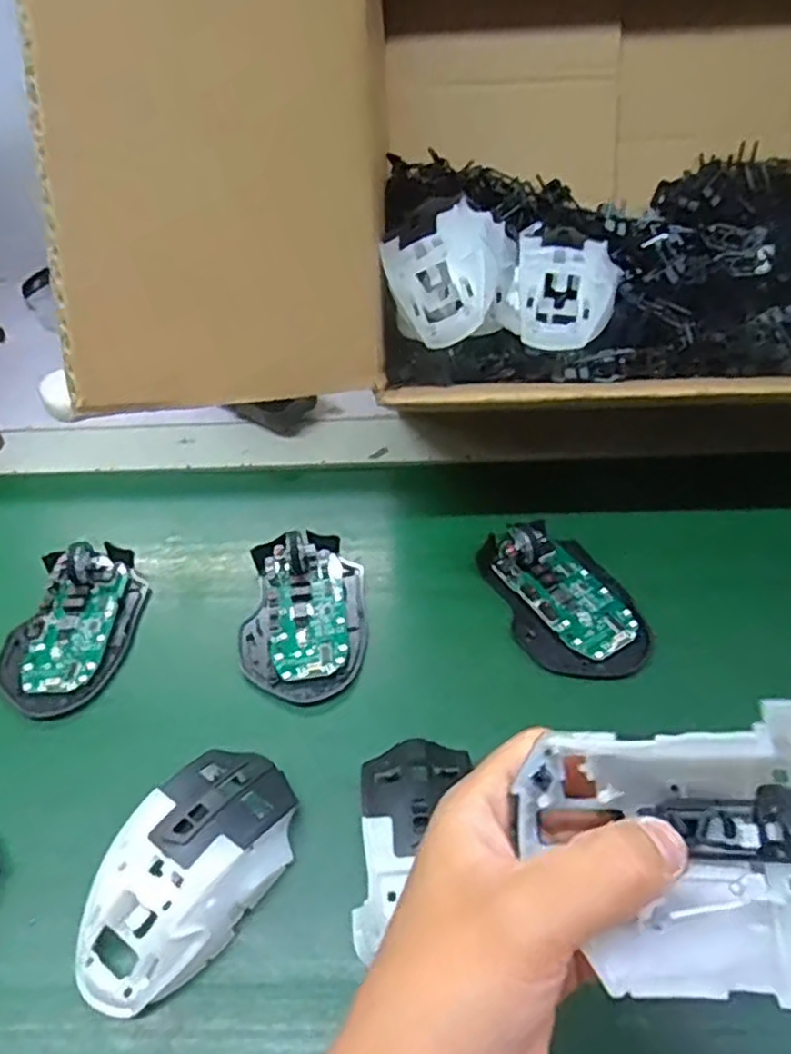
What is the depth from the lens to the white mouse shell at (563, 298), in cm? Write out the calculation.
Opposite edges: (536, 229), (536, 349)
Real size across the line of sight ≈ 7.1 cm
Size in pixels = 349 - 229 = 120 px
Focal length ≈ 700 px
Depth = focal length × real size / size in pixels = 700 × 7.1 / 120 = 41.4 cm
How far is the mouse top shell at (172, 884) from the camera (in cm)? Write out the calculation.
Opposite edges: (273, 762), (86, 1003)
Real size across the line of sight ≈ 13.8 cm
Size in pixels = √((273 - 86)² + (1003 - 762)²) = 305 px
Depth = focal length × real size / size in pixels = 700 × 13.8 / 305 = 31.7 cm
